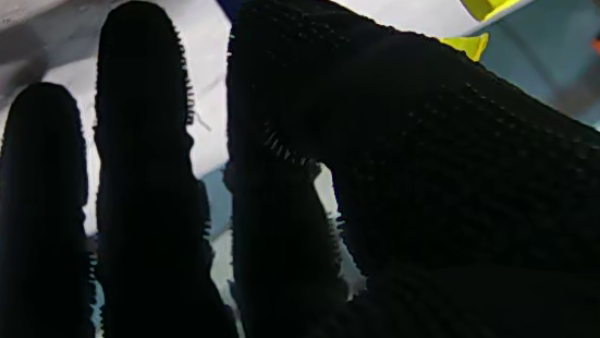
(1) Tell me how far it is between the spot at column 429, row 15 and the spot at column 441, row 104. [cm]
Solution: 25 cm.
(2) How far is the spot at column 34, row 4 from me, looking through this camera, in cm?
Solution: 9 cm.
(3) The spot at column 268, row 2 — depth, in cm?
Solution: 9 cm.
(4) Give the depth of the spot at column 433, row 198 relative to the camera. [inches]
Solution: 3 in.
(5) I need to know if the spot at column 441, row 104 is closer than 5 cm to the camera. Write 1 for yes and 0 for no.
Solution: 0
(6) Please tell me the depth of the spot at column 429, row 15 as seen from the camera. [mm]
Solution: 304 mm.
